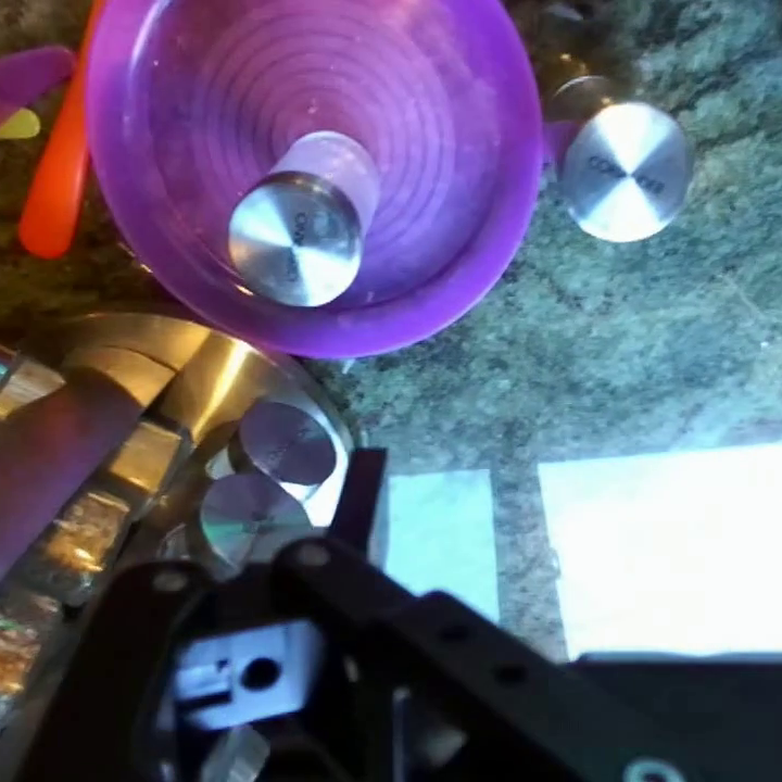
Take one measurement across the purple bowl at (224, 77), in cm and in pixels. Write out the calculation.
Real span ≈ 18.5 cm
Edges: (98, 179), (539, 179)
Span in pixels = 539 − 98 = 441 px
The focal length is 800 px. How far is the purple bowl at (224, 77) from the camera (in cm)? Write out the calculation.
Distance = focal length × real span / span in pixels = 800 × 18.5 / 441 = 33.6 cm
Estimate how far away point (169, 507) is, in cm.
31.7
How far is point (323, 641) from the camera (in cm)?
10.9
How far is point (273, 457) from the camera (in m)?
0.322
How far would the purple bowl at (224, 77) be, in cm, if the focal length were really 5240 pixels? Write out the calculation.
Distance = focal length × real span / span in pixels = 5240 × 18.5 / 441 = 219.8 cm
